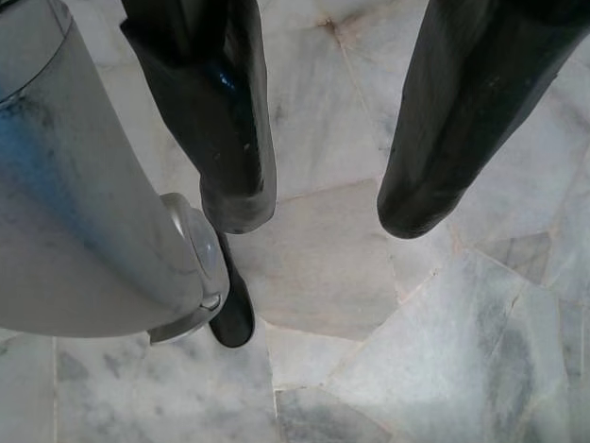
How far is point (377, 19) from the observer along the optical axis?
690 mm

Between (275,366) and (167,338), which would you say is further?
(275,366)

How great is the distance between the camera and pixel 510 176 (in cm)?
65.5

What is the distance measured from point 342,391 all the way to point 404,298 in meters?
0.174

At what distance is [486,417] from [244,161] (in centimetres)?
67.5

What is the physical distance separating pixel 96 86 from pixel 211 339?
487mm

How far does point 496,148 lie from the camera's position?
6.4 centimetres

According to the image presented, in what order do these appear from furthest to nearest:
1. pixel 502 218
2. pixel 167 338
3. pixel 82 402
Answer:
pixel 502 218, pixel 82 402, pixel 167 338

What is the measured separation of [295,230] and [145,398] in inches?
13.15

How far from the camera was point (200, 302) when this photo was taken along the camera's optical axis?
260 millimetres

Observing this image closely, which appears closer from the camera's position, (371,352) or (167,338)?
(167,338)

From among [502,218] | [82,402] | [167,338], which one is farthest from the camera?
[502,218]

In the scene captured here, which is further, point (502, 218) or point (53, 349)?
point (502, 218)

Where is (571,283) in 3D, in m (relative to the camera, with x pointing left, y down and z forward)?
(-0.474, 0.107, 0.627)

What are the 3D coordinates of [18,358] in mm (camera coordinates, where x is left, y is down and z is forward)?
(403, 199, 538)

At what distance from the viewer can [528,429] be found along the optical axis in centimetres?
57.6

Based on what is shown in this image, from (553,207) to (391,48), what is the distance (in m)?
0.407

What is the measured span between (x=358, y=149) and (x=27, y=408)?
0.634m

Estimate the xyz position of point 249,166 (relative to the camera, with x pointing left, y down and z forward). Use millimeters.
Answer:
(8, -10, 68)

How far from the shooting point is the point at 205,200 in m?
0.085

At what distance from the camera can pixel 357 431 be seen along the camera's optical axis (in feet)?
1.822

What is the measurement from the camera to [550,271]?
0.628 meters

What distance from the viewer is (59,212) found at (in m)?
0.137
